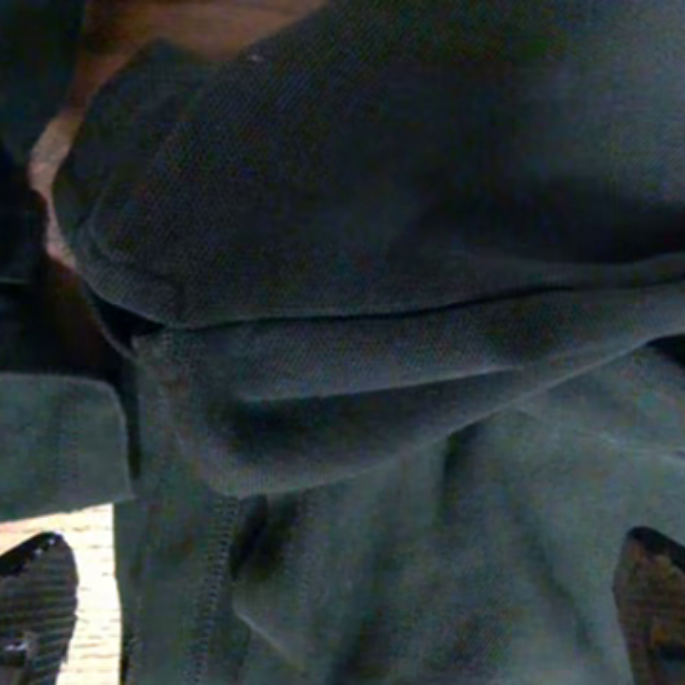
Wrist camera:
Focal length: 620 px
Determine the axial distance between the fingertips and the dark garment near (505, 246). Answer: 0.047 meters
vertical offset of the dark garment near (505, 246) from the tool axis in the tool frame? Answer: up: 0.036 meters
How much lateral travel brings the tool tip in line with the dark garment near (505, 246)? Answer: right: 0.035 meters
